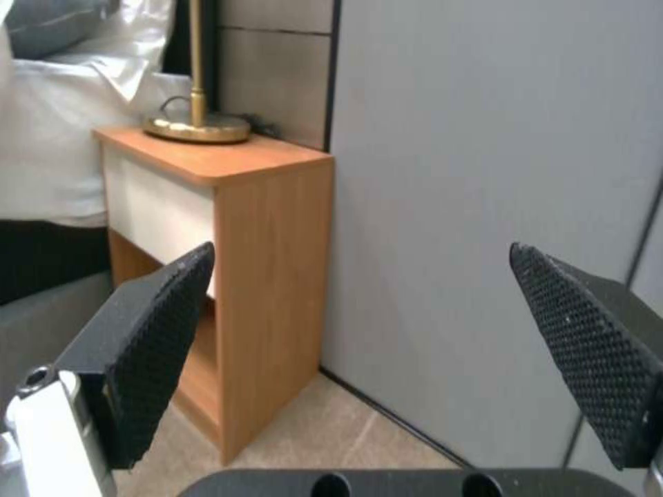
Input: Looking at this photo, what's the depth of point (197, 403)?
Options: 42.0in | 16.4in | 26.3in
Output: 26.3in
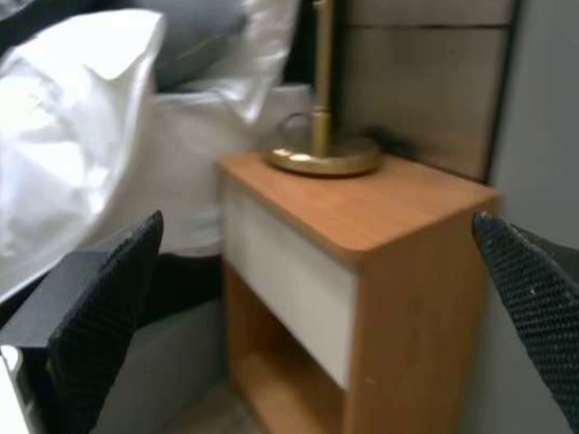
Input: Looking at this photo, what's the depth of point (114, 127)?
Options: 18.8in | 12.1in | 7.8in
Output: 18.8in
